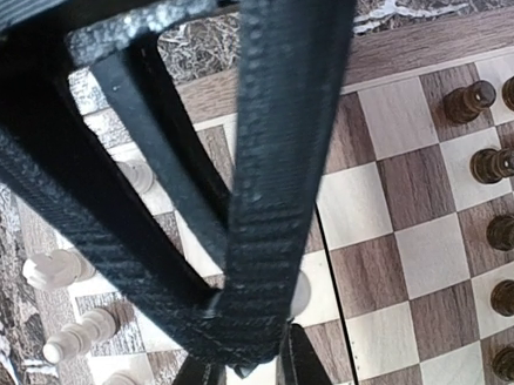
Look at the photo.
Centering the tool tip on the white pawn at (97, 326) calls for a sideways translation of 6.7 cm to the left.
Straight-line range from the fingertips to the chessboard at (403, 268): 8.7 cm.
In the pointing direction, the distance still to close between the jaws and the white pawn at (97, 326) is 4.1 cm.
